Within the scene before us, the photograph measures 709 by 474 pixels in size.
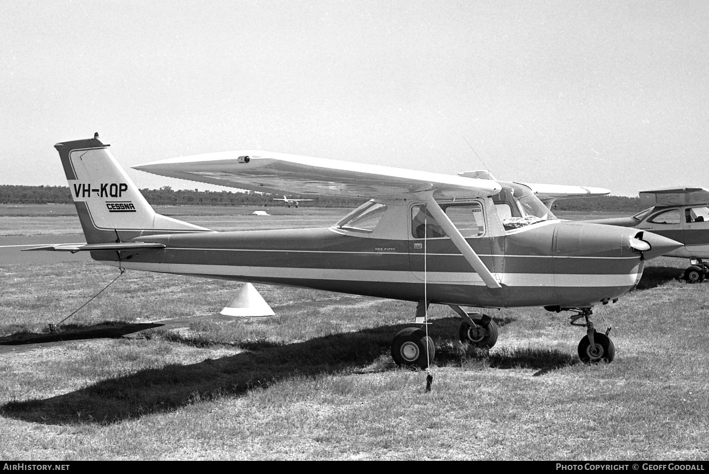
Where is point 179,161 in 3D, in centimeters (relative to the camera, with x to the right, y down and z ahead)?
(-155, -67, 554)

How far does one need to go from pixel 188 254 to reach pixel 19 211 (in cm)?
5873

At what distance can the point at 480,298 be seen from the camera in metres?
7.66

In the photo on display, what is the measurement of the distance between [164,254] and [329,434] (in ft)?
16.6

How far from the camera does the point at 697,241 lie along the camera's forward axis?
694 inches

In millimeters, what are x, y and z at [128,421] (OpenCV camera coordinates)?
(-1991, 1626, 5547)

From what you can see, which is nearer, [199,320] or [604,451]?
[604,451]

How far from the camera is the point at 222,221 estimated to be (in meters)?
46.5

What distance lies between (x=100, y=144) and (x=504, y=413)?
23.0ft

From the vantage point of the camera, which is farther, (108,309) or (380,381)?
(108,309)

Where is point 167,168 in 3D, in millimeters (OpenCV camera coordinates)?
(-1633, -598, 5500)

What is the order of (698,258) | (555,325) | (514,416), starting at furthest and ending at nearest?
(698,258)
(555,325)
(514,416)

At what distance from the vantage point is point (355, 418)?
558cm

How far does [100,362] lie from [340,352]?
119 inches

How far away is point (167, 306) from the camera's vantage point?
12102 millimetres

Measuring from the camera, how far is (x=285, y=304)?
13.0 metres

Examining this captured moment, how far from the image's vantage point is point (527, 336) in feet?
31.8

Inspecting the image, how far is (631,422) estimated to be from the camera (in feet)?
17.4

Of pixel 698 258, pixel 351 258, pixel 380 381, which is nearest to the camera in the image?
pixel 380 381

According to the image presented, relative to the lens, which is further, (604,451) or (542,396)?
(542,396)

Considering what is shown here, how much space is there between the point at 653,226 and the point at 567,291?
12.7 metres

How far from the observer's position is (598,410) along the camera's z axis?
5688mm

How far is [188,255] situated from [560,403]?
18.3ft
